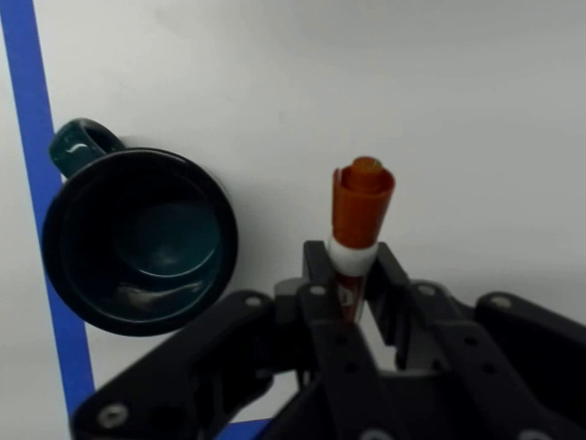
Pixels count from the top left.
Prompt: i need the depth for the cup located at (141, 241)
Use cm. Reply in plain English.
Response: 31 cm, roughly.

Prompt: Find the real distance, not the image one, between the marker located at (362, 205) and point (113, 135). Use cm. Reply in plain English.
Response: 21 cm or so.

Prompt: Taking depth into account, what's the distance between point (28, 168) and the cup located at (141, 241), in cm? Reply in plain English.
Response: Straight line: 10 cm.

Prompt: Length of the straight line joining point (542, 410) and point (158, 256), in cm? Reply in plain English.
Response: The distance is about 28 cm.

